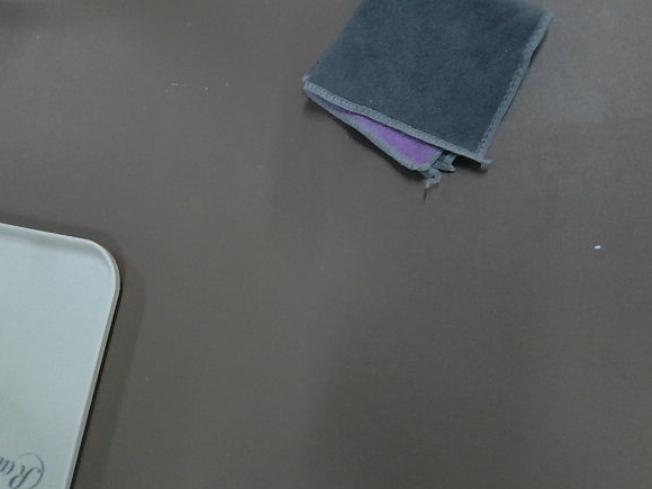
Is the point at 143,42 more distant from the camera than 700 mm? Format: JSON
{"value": false}
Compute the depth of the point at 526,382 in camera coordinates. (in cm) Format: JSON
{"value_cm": 30.4}
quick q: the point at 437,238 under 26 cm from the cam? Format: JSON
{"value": false}
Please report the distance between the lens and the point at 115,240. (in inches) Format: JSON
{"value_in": 15.4}
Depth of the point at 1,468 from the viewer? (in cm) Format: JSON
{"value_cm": 38.3}
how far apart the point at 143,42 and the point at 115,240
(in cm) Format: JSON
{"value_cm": 15.9}
